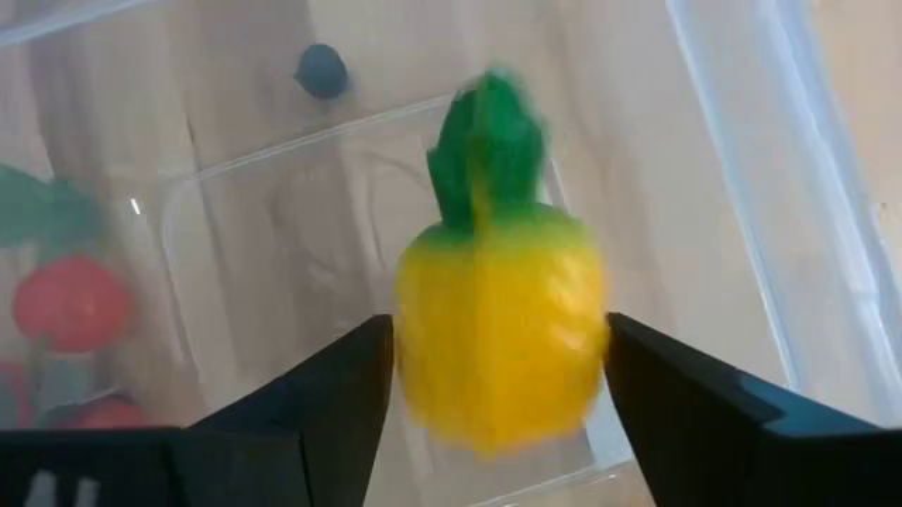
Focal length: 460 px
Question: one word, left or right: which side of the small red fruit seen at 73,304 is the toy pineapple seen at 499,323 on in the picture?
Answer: Right

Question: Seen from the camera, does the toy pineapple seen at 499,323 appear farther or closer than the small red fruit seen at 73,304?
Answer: Closer

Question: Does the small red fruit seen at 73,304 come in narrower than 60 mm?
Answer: Yes

